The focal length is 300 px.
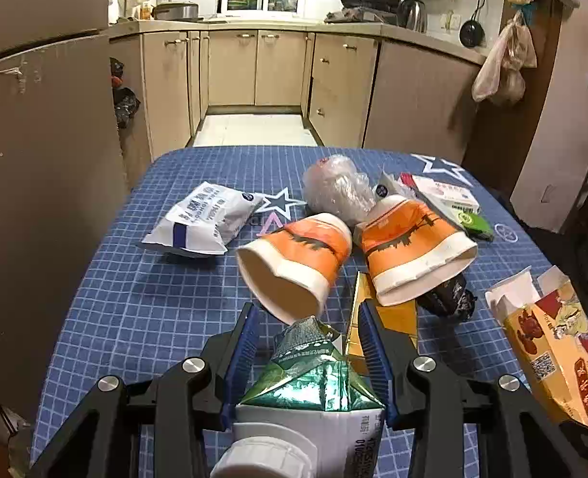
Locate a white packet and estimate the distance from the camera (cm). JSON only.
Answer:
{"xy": [202, 220], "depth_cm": 26.7}

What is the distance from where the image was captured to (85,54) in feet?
1.13

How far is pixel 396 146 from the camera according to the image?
3.537 ft

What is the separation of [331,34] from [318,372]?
167.5 centimetres

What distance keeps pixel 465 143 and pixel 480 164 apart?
0.396 feet

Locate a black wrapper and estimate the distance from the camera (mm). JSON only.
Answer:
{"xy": [447, 297], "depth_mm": 231}

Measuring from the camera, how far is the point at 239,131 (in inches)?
78.56

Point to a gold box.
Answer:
[385, 317]

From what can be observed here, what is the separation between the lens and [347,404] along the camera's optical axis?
2.99 inches

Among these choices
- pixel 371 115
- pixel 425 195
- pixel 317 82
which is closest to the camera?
pixel 425 195

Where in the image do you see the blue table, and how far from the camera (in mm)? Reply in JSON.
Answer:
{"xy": [135, 317], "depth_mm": 222}

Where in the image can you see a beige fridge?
(9, 143)

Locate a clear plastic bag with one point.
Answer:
[337, 191]

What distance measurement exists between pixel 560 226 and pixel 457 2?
1.32 m

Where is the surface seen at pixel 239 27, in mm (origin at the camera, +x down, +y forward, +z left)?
(-1634, 1850, 448)

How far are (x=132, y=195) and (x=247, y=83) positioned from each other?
2.18 metres

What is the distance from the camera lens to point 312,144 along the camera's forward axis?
1883 mm

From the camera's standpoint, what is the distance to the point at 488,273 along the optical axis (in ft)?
0.94

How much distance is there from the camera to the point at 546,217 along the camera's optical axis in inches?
42.19

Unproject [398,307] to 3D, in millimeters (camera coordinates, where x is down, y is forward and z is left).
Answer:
(53, 214, -80)

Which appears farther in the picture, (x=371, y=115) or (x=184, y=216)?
(x=371, y=115)

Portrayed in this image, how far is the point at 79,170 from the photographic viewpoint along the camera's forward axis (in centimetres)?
41.3

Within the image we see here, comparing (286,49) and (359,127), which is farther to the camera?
(286,49)
